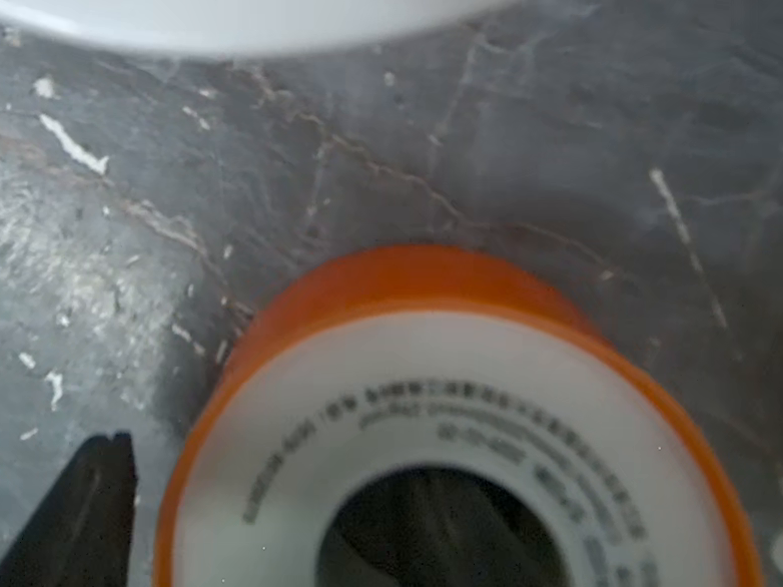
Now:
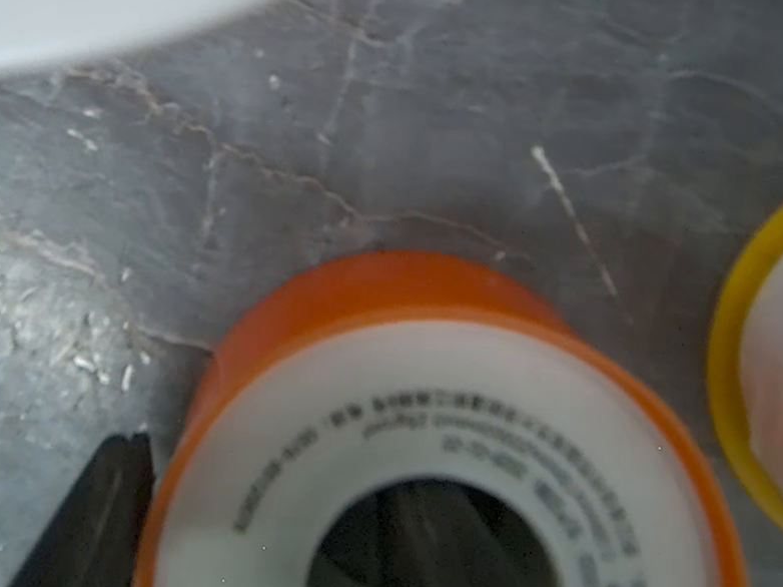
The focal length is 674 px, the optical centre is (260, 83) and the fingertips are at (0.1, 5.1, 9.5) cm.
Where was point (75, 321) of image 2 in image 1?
[176, 291]
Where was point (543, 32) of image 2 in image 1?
[673, 53]
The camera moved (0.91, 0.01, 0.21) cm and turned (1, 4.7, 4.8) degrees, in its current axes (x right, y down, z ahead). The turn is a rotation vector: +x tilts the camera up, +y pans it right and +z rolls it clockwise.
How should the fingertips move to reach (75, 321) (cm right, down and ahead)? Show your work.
Match in image 1: (176, 291)
Lens distortion: small
Corrected for the turn = (176, 291) rotated by (-1, -4.7, -4.8) degrees = (137, 315)
Shift in x = 137 − 75 = 62 px
Pixels from centre = 137 − 260 = -123 px
Depth = (focal length × move right − pixels from centre × move ahead) / shift = (674 × 0.91 − (-123) × 0.21) / 62 = (613.34 − (-25.83)) / 62 = 639.17 / 62 = 10.3 cm
Right of the camera ≈ -2.8 cm
Down from the camera ≈ 3.4 cm
Offset = (right, down, depth) − fingertips = (-2.8, 3.4, 10.3) − (0.1, 5.1, 9.5) = (-2.9, -1.7, 0.8) cm
Between the fingers? maybe
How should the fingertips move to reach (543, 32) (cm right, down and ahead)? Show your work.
Match in image 1: (673, 53)
Lens distortion: small
Corrected for the turn = (673, 53) rotated by (-1, -4.7, -4.8) degrees = (597, 35)
Shift in x = 597 − 543 = 54 px
Pixels from centre = 597 − 260 = 337 px
Depth = (focal length × move right − pixels from centre × move ahead) / shift = (674 × 0.91 − 337 × 0.21) / 54 = (613.34 − 70.77) / 54 = 542.57 / 54 = 10.0 cm
Right of the camera = (x − centre x) × depth / focal length = (543 − 260) × 10.0 / 674 = 4.2 cm
Down from the camera = (y − centre y) × depth / focal length = (32 − 83) × 10.0 / 674 = -0.8 cm
Offset = (right, down, depth) − fingertips = (4.2, -0.8, 10.0) − (0.1, 5.1, 9.5) = (4.1, -5.9, 0.5) cm
Between the fingers? no
